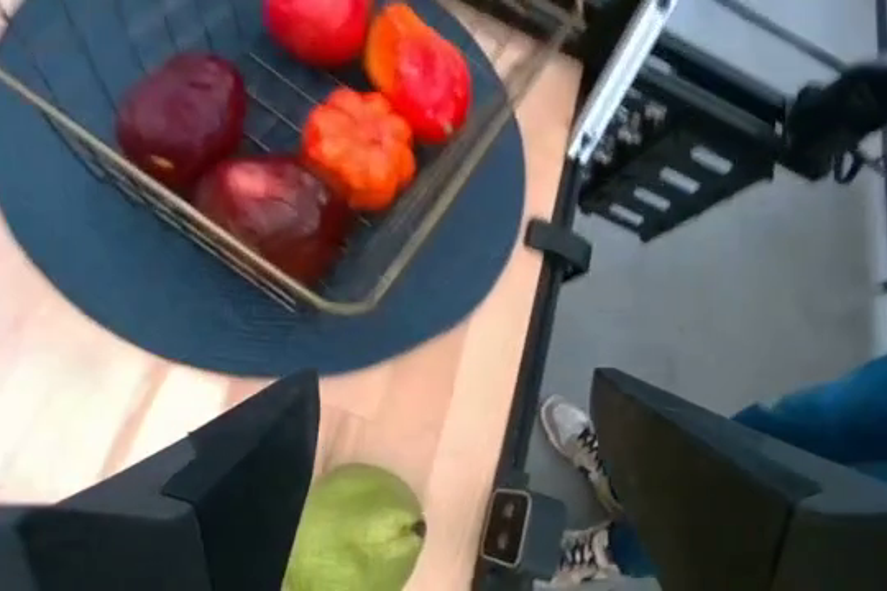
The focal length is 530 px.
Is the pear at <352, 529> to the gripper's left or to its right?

left

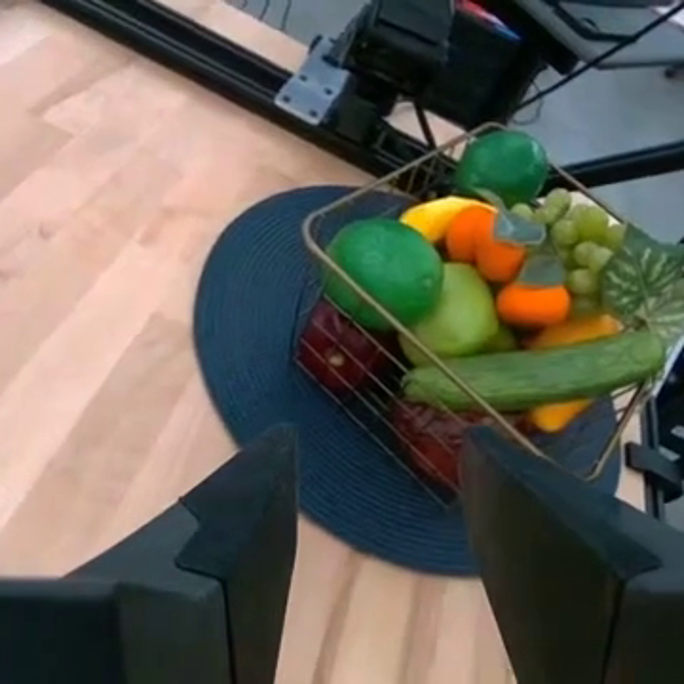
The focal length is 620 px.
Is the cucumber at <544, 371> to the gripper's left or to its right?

right

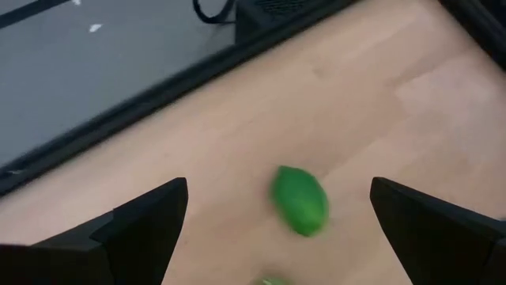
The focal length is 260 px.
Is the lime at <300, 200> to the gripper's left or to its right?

right

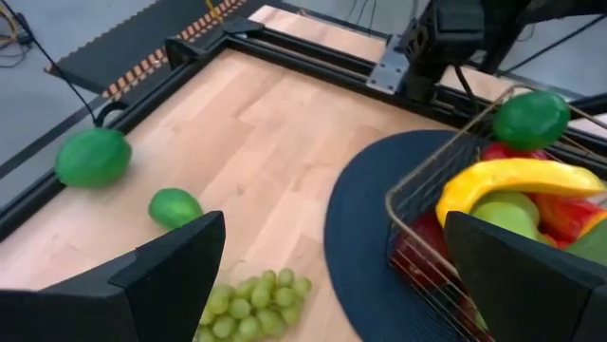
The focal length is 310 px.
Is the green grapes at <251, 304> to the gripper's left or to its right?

left

